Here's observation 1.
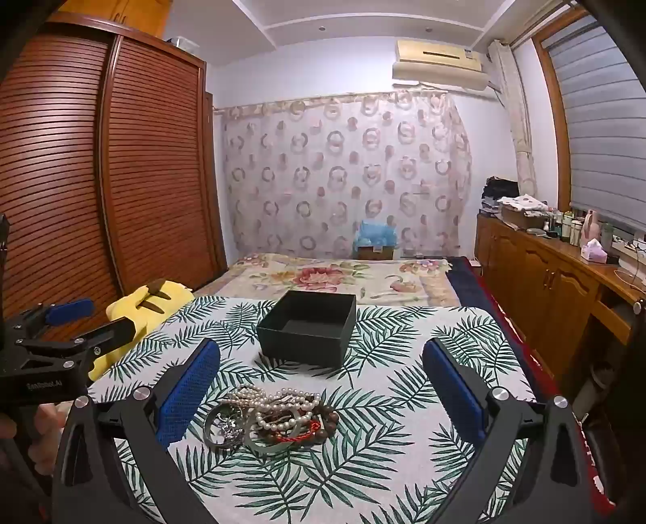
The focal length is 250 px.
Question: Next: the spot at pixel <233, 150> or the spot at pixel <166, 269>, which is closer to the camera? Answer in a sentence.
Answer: The nearer one is the spot at pixel <166, 269>.

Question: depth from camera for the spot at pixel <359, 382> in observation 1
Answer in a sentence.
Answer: The camera is 31.2 cm from the spot at pixel <359, 382> in observation 1.

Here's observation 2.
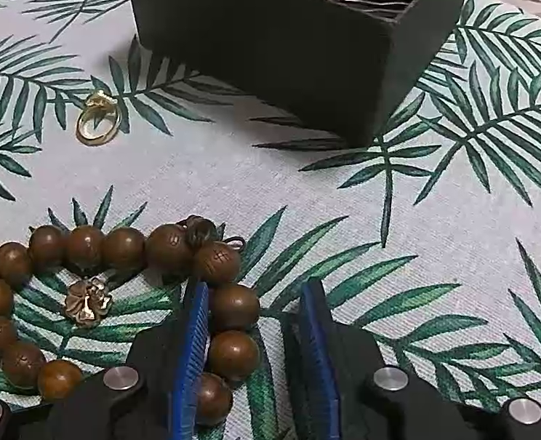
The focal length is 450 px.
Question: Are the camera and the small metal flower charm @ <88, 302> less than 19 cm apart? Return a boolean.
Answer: true

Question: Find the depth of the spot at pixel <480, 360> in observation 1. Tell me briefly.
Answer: Depth: 30.8 cm.

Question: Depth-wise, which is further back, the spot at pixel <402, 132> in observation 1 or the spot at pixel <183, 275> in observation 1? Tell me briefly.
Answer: The spot at pixel <402, 132> in observation 1.

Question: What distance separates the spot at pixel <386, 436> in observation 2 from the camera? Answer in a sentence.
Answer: It's 7.1 cm away.

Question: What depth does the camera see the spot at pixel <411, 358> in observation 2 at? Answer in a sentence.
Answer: I'd estimate 12.3 cm.

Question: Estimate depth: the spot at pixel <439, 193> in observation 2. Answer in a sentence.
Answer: It's 15.7 cm away.

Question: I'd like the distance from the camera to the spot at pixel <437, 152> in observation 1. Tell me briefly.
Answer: Looks like 183.0 cm.

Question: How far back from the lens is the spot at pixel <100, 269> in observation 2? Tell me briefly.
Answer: Roughly 13.7 cm from the viewpoint.

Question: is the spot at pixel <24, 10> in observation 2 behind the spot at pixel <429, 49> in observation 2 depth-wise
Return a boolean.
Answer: true

